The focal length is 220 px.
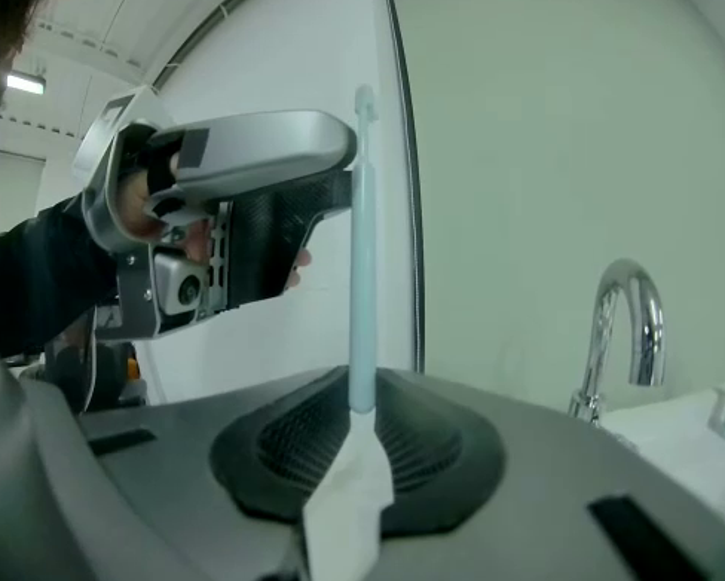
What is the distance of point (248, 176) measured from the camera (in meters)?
0.075

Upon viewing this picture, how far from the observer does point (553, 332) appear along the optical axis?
14.83 inches

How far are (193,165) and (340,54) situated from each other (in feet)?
1.879

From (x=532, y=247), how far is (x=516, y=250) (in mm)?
35

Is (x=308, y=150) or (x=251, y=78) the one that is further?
(x=251, y=78)

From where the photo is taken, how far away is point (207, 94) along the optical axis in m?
0.634

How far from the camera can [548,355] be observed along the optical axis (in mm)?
383

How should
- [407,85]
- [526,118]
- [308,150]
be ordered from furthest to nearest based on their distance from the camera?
1. [407,85]
2. [526,118]
3. [308,150]

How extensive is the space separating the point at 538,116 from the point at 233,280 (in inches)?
25.17

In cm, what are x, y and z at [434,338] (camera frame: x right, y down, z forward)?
(16.0, 10.9, 49.0)

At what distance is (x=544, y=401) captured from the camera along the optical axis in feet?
1.282

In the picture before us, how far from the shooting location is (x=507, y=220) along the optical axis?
15.64 inches

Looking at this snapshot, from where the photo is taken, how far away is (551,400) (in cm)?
38.3

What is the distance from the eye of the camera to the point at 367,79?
13.21 inches

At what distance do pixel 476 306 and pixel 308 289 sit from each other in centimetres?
34.8

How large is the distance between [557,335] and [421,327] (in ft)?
0.978

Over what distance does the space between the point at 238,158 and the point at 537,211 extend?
0.515 m

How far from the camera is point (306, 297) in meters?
0.435

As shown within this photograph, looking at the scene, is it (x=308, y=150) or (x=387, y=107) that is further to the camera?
(x=387, y=107)

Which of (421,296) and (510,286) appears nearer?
(510,286)

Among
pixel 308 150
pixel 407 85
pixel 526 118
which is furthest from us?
pixel 407 85

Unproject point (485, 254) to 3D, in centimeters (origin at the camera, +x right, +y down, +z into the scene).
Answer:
(25.6, -7.1, 42.6)

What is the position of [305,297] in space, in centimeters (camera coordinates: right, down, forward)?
(-11.2, 1.6, 43.7)
